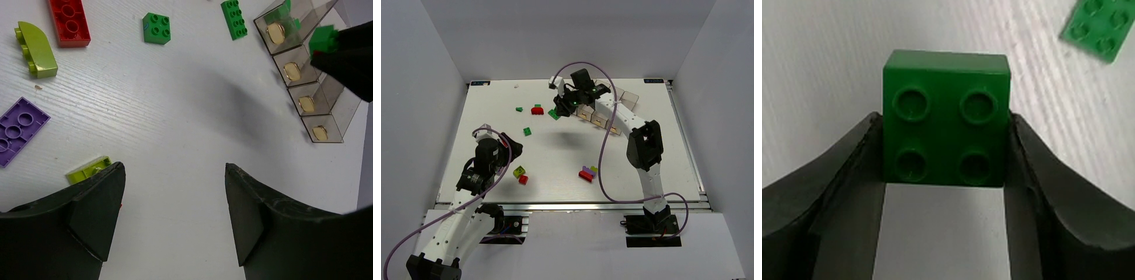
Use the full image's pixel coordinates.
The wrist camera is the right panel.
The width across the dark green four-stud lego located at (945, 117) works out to 3.1 centimeters.
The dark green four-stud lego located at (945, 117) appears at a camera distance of 12.8 centimeters.
